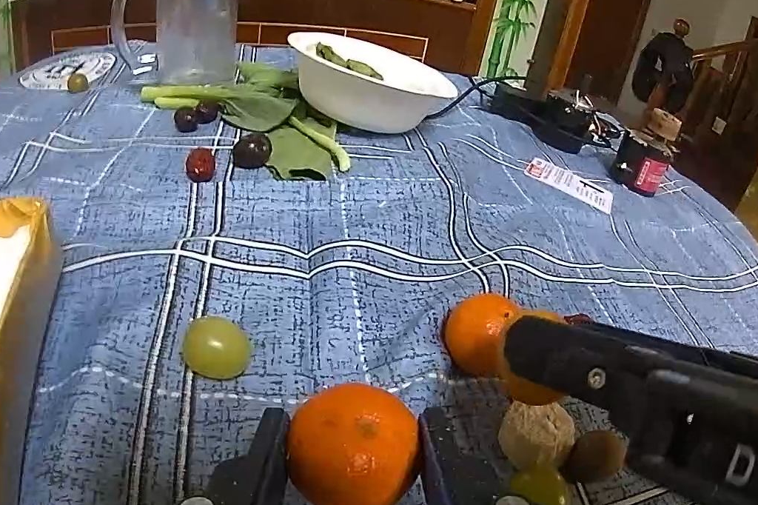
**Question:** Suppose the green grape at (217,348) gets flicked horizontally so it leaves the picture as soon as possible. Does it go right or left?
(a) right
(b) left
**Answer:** b

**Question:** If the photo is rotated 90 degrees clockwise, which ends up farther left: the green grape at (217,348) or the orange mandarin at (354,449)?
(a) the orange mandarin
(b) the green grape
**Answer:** a

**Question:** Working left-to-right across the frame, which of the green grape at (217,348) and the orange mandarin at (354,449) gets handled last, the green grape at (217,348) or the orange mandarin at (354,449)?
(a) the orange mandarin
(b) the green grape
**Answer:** a

